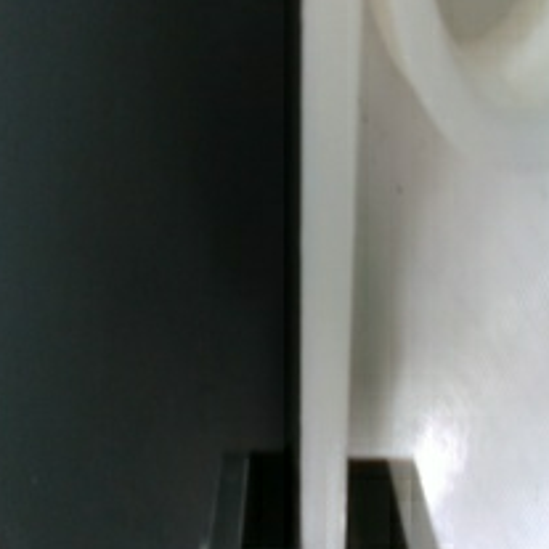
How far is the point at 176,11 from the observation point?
0.086m

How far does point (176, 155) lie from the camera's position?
0.305ft

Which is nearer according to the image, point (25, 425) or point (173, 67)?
point (173, 67)

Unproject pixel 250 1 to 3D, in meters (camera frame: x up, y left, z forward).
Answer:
(0.031, 0.005, 0.084)

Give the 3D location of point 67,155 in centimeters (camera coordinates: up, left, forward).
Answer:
(1.5, 4.7, 9.6)

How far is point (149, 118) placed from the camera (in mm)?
92

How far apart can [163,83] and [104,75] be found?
0.042 ft

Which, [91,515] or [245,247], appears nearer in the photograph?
[245,247]

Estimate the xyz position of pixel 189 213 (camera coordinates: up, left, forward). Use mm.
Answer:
(8, 19, 95)

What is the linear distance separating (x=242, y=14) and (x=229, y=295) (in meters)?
0.036

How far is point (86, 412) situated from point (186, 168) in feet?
0.159

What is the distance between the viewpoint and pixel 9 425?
11.5 centimetres

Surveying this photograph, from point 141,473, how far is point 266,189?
5.6 centimetres

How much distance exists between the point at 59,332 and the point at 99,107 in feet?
0.117

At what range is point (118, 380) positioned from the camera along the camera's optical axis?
0.108 meters

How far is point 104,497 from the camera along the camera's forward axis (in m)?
0.117

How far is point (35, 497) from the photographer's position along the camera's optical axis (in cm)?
12.0

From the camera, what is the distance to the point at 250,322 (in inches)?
3.95

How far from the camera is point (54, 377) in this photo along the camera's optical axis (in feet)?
0.362
